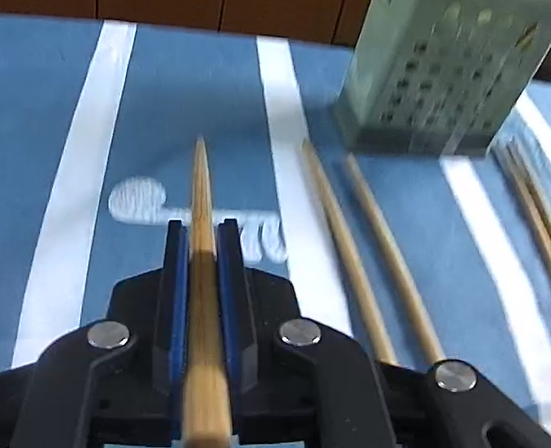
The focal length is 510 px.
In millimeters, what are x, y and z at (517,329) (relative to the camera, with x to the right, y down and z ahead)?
(149, 71, 283)

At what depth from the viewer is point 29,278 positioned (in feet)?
0.758

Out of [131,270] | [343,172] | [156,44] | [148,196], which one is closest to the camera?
[131,270]

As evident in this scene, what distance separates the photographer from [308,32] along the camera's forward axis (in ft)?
5.098

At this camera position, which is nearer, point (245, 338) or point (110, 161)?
point (245, 338)

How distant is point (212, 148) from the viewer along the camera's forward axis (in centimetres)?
32.4

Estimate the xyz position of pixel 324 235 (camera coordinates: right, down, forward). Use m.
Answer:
(0.029, 0.007, 0.300)

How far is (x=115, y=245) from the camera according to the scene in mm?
259

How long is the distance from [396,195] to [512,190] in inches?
4.43

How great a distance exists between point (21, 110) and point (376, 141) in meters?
0.249

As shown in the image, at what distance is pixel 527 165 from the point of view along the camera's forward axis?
39.6cm

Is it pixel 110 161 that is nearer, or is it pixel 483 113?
pixel 110 161

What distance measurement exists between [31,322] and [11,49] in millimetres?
238

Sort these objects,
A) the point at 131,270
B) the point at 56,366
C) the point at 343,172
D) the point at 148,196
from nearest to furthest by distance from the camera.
the point at 56,366 < the point at 131,270 < the point at 148,196 < the point at 343,172

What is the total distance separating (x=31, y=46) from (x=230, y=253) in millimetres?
333

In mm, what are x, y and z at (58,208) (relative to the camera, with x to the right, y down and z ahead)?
(-120, -6, 263)

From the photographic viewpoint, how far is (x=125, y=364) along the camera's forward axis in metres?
0.075

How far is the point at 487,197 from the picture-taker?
358 mm

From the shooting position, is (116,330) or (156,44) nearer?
(116,330)

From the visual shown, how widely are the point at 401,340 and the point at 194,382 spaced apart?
20.8 centimetres

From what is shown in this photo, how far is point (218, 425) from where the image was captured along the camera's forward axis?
6.8cm

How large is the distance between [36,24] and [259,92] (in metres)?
0.200

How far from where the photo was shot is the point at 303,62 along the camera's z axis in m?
0.417
